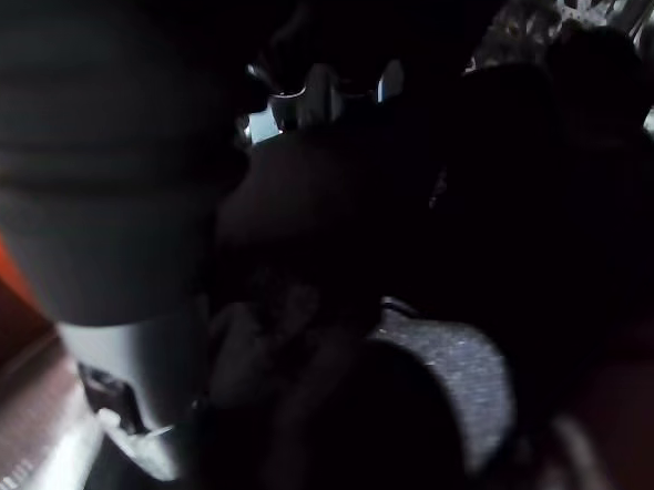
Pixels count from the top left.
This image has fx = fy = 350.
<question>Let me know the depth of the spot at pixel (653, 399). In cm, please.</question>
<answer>About 9.8 cm.</answer>
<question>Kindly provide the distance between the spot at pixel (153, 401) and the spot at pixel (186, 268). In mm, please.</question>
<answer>I get 31 mm.</answer>
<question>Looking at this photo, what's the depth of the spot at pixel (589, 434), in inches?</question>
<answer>Somewhere near 3.9 in.</answer>
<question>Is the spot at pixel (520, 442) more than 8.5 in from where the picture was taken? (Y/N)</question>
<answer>N</answer>
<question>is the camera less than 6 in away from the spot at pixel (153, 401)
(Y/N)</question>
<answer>Y</answer>
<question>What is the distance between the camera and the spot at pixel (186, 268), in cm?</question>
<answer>Maybe 6.3 cm.</answer>
